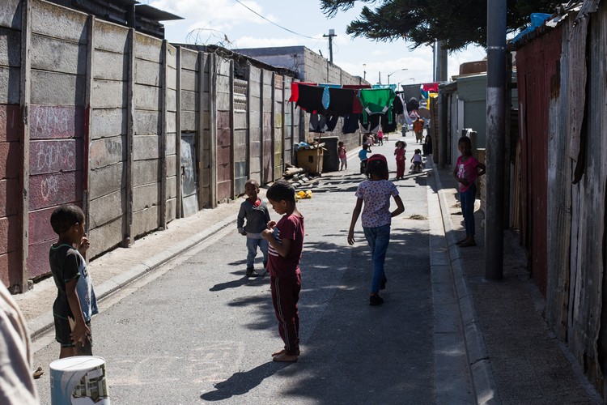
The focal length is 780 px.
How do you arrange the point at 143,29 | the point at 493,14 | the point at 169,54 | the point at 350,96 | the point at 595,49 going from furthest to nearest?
the point at 350,96 > the point at 143,29 > the point at 169,54 > the point at 493,14 > the point at 595,49

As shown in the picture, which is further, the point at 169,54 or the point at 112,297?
the point at 169,54

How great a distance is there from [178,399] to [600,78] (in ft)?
12.8

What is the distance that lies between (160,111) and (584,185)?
32.1 feet

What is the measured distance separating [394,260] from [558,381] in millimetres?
6143

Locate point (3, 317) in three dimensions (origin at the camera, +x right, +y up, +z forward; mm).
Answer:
(-678, -261, 1773)

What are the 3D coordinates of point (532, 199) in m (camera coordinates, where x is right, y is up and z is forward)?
(2.75, 0.03, 9.43)

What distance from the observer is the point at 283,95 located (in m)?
26.5

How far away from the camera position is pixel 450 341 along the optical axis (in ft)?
24.6

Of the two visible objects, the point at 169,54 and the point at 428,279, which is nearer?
the point at 428,279

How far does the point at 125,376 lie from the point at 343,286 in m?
4.01

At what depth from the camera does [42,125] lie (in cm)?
971

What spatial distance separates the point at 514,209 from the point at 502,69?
12.4 feet

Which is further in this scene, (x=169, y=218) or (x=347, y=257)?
(x=169, y=218)

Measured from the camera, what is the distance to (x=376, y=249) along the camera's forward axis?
884cm

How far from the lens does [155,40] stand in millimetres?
14172

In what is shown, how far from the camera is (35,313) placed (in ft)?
27.6

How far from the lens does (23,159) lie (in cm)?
912

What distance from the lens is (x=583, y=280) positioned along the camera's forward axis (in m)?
5.93

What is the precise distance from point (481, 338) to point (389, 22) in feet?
23.0

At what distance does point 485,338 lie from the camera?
6957 mm

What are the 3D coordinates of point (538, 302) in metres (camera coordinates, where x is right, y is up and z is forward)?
(2.44, -1.04, 8.13)

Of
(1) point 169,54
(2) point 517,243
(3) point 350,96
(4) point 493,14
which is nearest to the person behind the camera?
(4) point 493,14
